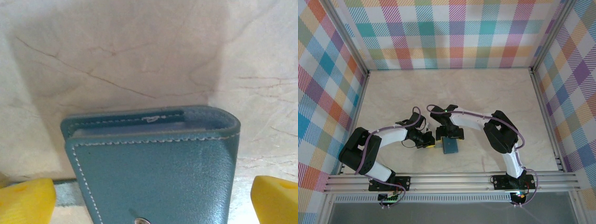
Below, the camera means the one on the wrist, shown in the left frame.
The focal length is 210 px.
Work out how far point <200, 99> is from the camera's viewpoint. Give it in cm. 9 centimetres
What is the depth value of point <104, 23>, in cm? 8 centimetres
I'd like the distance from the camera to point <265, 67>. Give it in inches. 3 inches
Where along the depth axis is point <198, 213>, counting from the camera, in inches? 4 inches
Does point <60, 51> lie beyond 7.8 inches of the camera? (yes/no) no
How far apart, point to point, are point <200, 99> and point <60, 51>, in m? 0.06 metres
